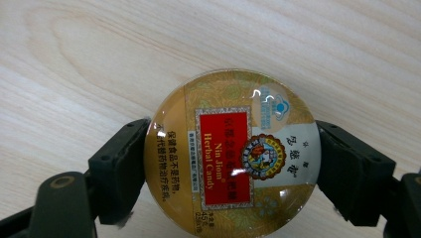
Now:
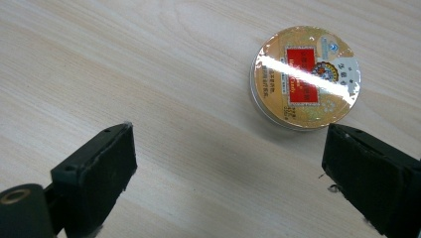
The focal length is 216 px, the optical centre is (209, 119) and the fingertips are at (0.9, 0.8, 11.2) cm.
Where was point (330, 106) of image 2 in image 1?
[268, 207]
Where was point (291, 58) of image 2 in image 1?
[207, 131]
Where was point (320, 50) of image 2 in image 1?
[257, 113]
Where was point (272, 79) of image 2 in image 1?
[175, 171]
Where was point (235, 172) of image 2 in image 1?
out of view
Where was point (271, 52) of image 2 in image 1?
[171, 122]
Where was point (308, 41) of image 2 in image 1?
[237, 98]
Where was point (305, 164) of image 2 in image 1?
out of view
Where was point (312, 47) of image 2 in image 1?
[244, 108]
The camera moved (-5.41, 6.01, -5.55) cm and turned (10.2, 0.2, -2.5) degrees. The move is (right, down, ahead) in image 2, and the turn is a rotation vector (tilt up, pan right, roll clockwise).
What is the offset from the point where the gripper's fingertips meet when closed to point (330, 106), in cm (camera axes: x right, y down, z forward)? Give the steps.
In image 1: (268, 207)
Lens distortion: small
With the camera's turn undone = (268, 207) rotated by (-10.2, -0.2, 2.5) degrees = (268, 259)
Shift in y = 259 − 106 = 153 px
Pixels from centre = 259 − 119 = 140 px
Depth = (focal length × move down − pixels from centre × move ahead) / shift = (216 × 6.01 − 140 × (-5.55)) / 153 = (1298.16 − (-777)) / 153 = 2075.16 / 153 = 13.6 cm
Right of the camera = (x − centre x) × depth / focal length = (330 − 209) × 13.6 / 216 = 7.6 cm
Down from the camera = (y − centre y) × depth / focal length = (106 − 119) × 13.6 / 216 = -0.8 cm
Offset = (right, down, depth) − fingertips = (7.6, -0.8, 13.6) − (0.9, 0.8, 11.2) = (6.7, -1.6, 2.4) cm
Would the fingertips close on that exact spot? no
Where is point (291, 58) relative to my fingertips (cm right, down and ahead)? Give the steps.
In image 1: (207, 131)
Lens distortion: small
With the camera's turn undone = (207, 131) rotated by (-10.2, -0.2, 2.5) degrees = (205, 170)
Shift in y = 170 − 58 = 112 px
Pixels from centre = 170 − 119 = 51 px
Depth = (focal length × move down − pixels from centre × move ahead) / shift = (216 × 6.01 − 51 × (-5.55)) / 112 = (1298.16 − (-283.05)) / 112 = 1581.21 / 112 = 14.1 cm
Right of the camera = (x − centre x) × depth / focal length = (291 − 209) × 14.1 / 216 = 5.4 cm
Down from the camera = (y − centre y) × depth / focal length = (58 − 119) × 14.1 / 216 = -4.0 cm
Offset = (right, down, depth) − fingertips = (5.4, -4.0, 14.1) − (0.9, 0.8, 11.2) = (4.5, -4.8, 2.9) cm
Would the fingertips close on that exact spot? no
